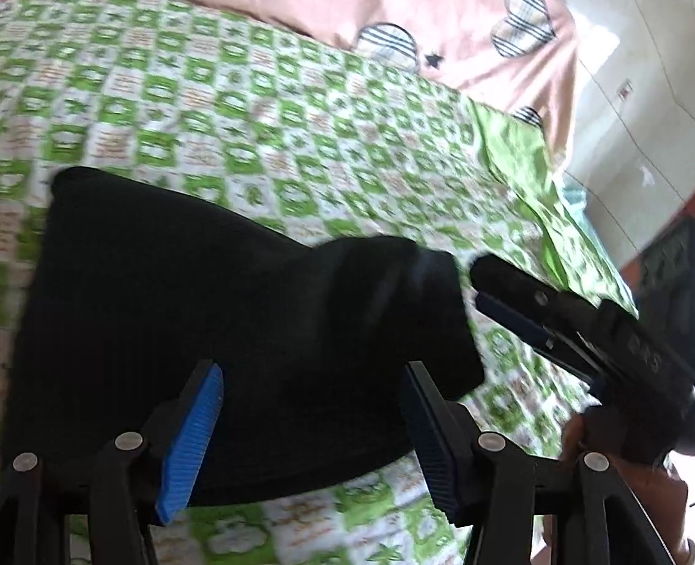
how much behind point (438, 134) is point (613, 226)
Use inches. Digits only.
Answer:
42.6
Compute the depth of point (301, 6) in camera coordinates. Use inches. Digits only.
Answer:
17.6
Quick one: point (535, 246) nearer the lens than point (250, 533)? (Y/N)
Answer:
N.
Is point (76, 538) nearer the camera than point (487, 441), or is it the reverse?
Answer:
point (487, 441)
Work out how far point (250, 533) is from point (301, 6). Use inches. Digits only.
Answer:
23.9
